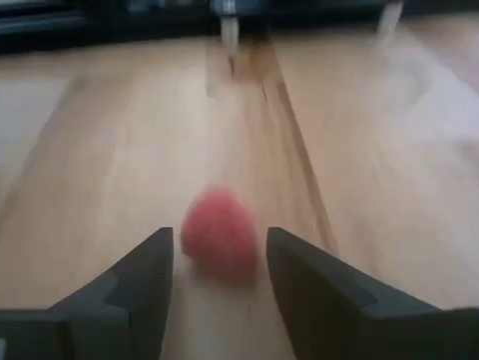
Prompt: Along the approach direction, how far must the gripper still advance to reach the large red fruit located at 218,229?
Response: 0.6 centimeters.

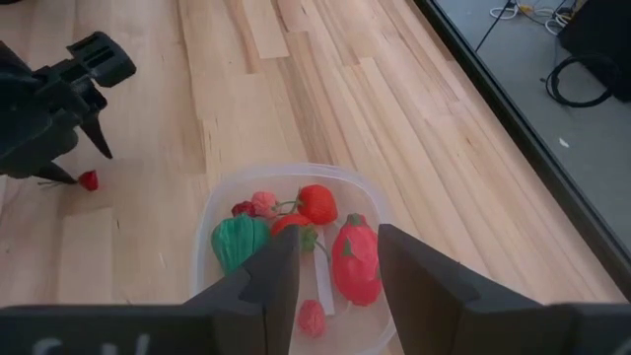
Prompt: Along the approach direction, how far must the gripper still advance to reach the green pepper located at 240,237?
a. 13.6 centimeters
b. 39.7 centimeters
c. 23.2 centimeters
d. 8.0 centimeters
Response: a

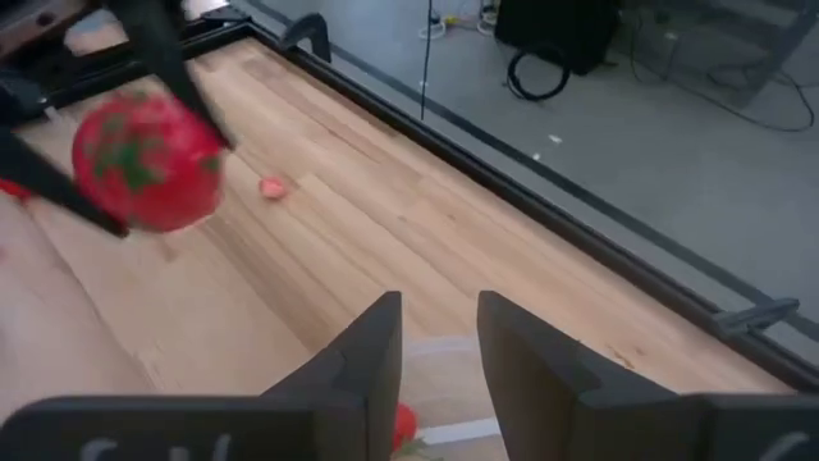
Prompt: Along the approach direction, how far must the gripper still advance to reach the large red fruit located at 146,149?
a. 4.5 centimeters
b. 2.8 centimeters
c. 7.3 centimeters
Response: a

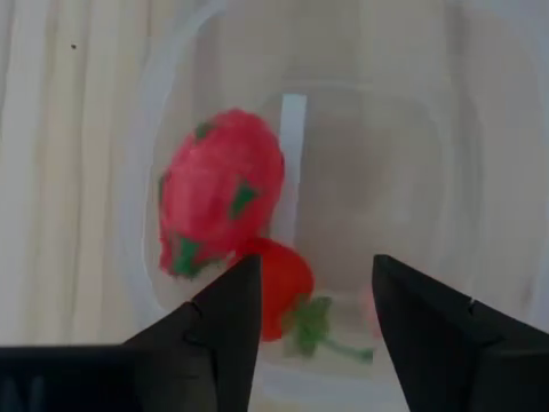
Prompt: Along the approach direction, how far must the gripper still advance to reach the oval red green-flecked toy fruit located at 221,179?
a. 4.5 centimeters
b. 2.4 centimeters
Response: a

